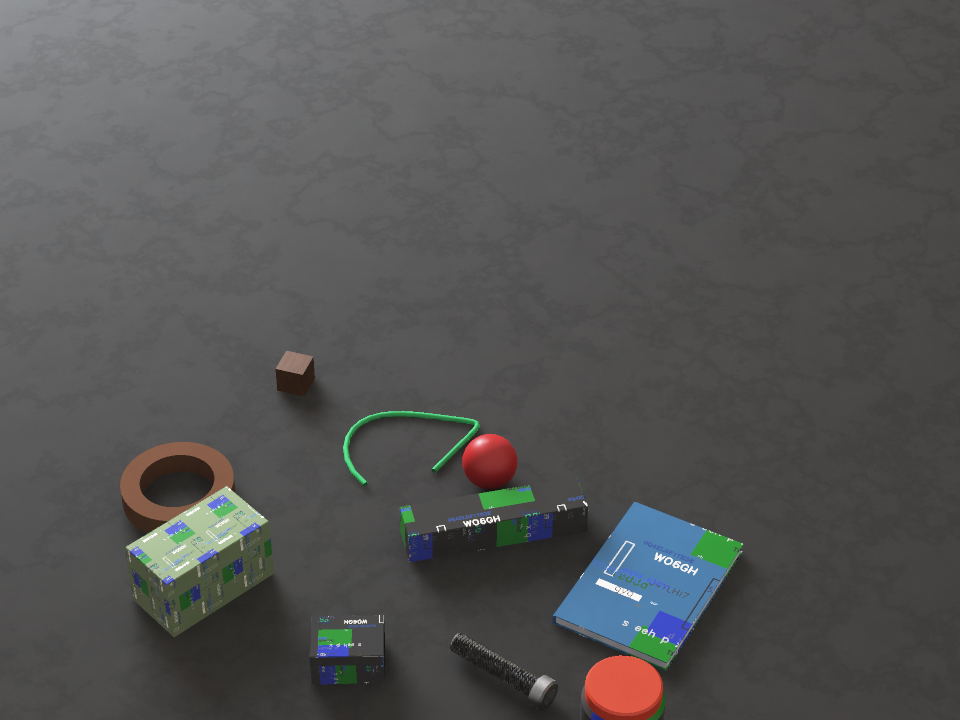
Is the spot at (874, 62) more than 20 feet from where the picture was taken? True or false?
False.
Who is nearer to the camera, the cube @ (295, 373) or the box @ (347, 649)?
The box.
Let me know the depth of the book @ (648, 585). Round it.
7 feet.
